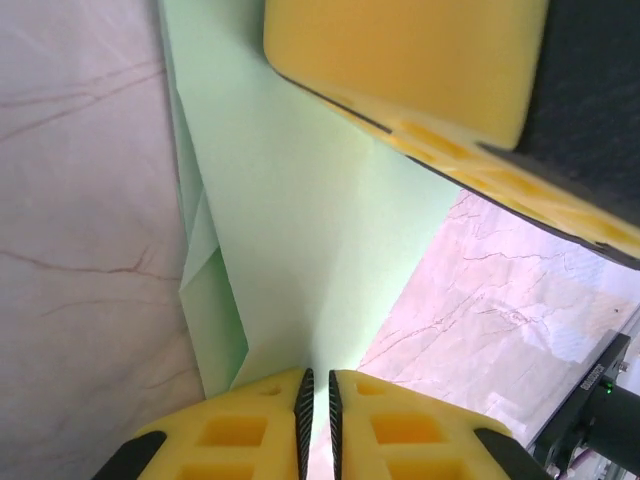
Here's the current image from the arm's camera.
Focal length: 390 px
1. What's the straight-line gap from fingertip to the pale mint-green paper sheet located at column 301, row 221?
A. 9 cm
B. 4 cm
B
